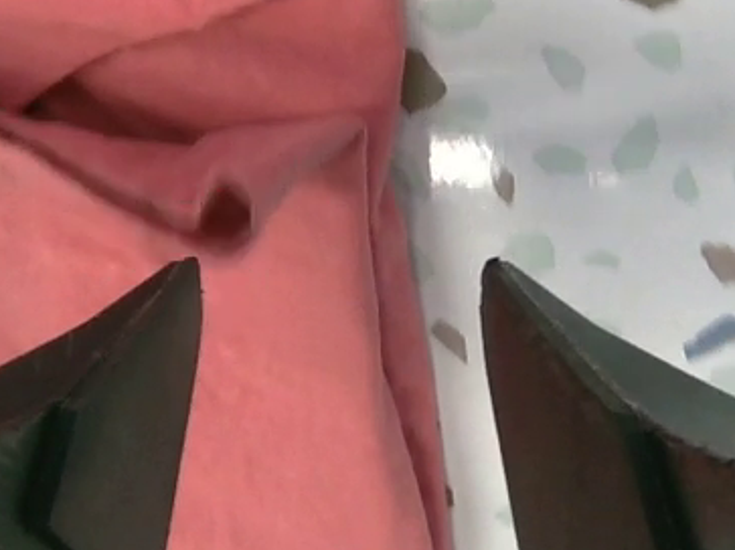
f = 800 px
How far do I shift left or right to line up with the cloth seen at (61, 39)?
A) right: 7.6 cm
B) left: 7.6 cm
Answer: B) left: 7.6 cm
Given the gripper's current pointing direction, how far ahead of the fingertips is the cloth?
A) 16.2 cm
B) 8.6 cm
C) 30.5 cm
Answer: B) 8.6 cm
